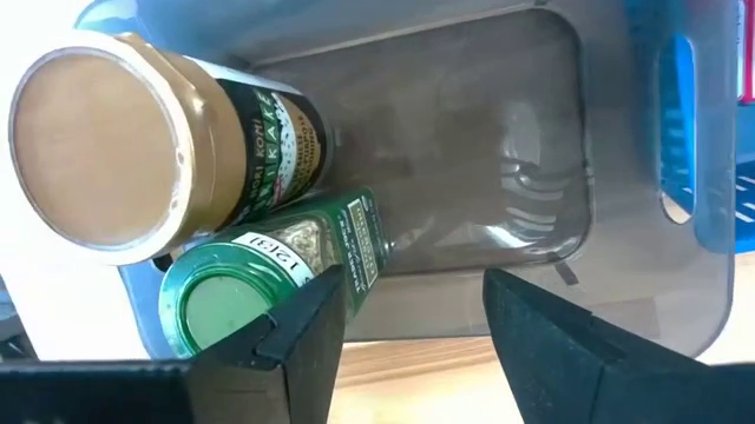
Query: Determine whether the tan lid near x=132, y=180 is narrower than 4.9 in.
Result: Yes.
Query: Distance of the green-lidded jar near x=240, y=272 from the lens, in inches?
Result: 4.0 in.
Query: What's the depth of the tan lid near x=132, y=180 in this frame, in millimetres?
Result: 96 mm.
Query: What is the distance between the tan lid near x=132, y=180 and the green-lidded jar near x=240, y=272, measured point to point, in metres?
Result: 0.035 m.
